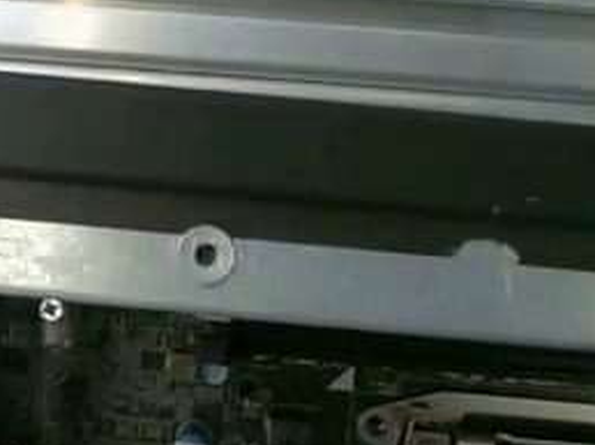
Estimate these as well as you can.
### What distance is point (51, 116) from the camera at? Answer in a sentence.
Its depth is about 2.9 in.

### What distance is point (231, 409) from the camera at? Answer in a sentence.
Its depth is about 9.2 in.

### What distance is point (342, 349) from the camera at? Answer in a sentence.
Its depth is about 9.0 in.

### What distance is point (552, 406) from the camera at? Answer in a sentence.
Its depth is about 9.1 in.

### What distance is point (61, 434) from the camera at? Answer in a sentence.
Its depth is about 9.2 in.

